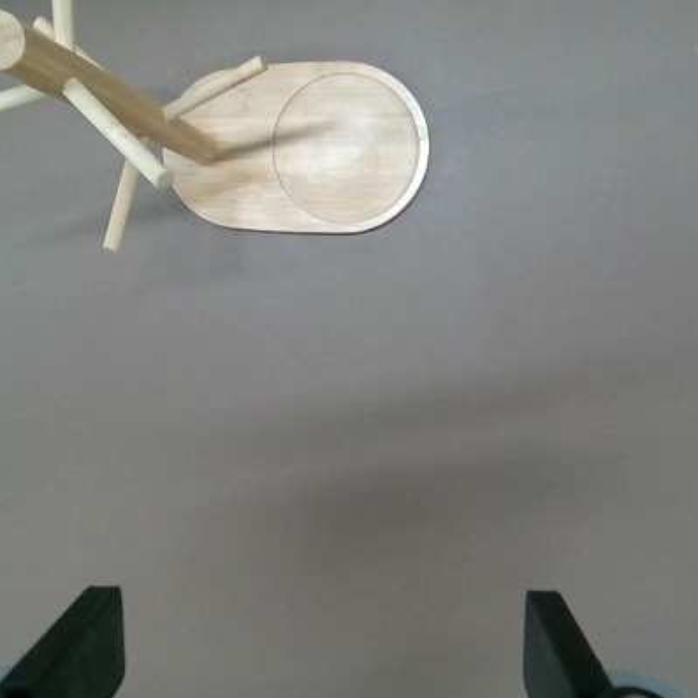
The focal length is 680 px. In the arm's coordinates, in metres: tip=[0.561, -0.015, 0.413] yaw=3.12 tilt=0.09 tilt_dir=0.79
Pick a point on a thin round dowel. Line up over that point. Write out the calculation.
Thin round dowel: pixel (76, 92)
Going straight down, the gripper lands at: (388, 343)
Offset right in the picture ≈ -0.134 m
Offset up in the picture ≈ 0.157 m
Picture right, in the arm's axes = (cos(yaw), sin(yaw)) = (cos(3.12), sin(3.12)) = (-1.000, 0.022)
Picture up, in the arm's axes = (-sin(yaw), cos(yaw)) = (-0.022, -1.000)
Move = offset right × picture right + offset up × picture up = -0.134 × (-1.000, 0.022) + 0.157 × (-0.022, -1.000) = (0.131, -0.160) m
New position = tip + move = (0.561, -0.015) + (0.131, -0.160) = (0.692, -0.175) m
Length of the move = √(0.131² + (-0.160)²) = 0.207 m
Already lined up (within 0.02 m)? 0.207 ≥ 0.02, so no
